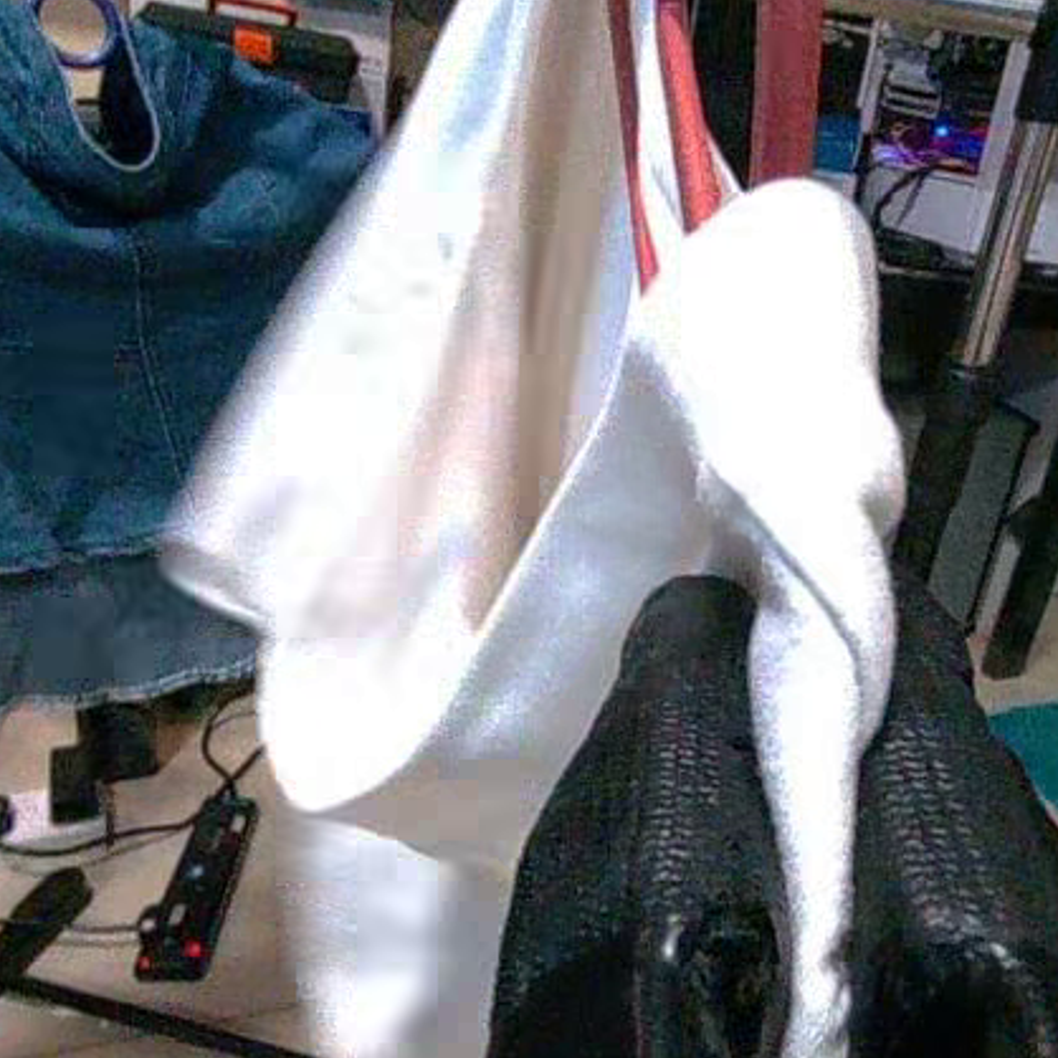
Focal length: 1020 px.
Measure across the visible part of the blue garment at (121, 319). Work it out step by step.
Physical size ~ 37.8 cm
Edge pixels: (121, 49), (121, 692)
Size in the image = 692 - 49 = 643 px
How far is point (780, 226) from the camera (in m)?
0.08
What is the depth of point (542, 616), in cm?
10.5
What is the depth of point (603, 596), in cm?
10.1
